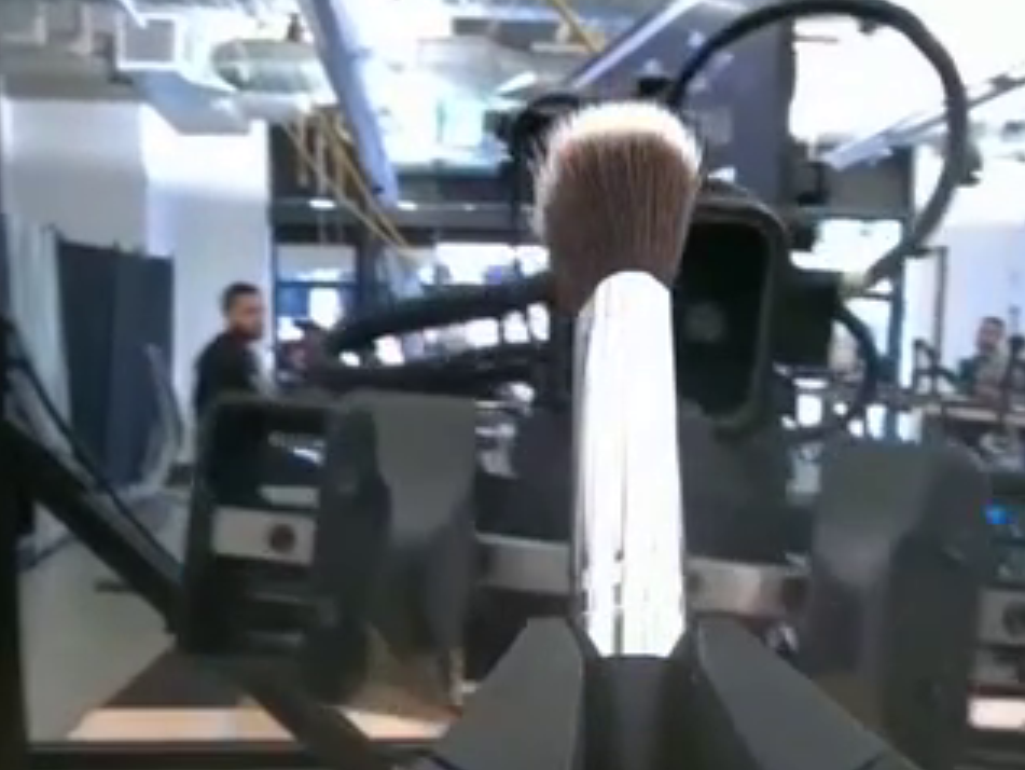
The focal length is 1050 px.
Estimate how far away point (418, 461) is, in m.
0.194
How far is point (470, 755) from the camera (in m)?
0.074
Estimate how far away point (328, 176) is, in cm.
497.2
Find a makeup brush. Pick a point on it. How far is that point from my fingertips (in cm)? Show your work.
Where the fingertips would meet: at (619, 668), depth ≈ 10.9 cm
Makeup brush: at (615, 179), depth ≈ 12.4 cm
Forward = object depth - fingertip depth = 12.4 - 10.9 = 1.5 cm
Right of the fingertips ≈ 0.1 cm
Down from the fingertips ≈ -5.5 cm
Straight-line distance = √(forward² + right² + down²) = √(1.5² + 0.1² + (-5.5)²) = 5.7 cm
